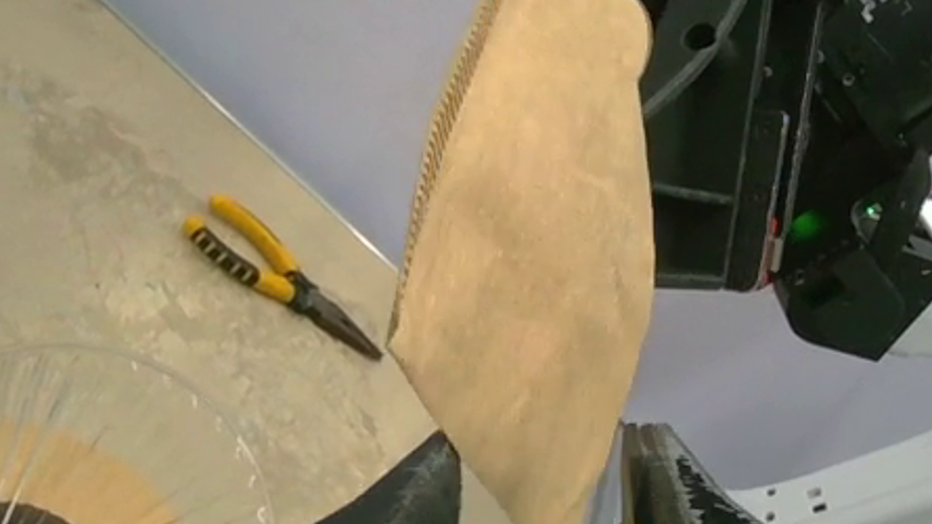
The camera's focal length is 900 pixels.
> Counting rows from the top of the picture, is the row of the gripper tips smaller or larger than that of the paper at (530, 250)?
Larger.
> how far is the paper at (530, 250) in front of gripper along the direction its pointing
Roughly 0.025 m.
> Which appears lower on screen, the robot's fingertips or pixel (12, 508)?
Pixel (12, 508).
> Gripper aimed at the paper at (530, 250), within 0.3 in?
No.
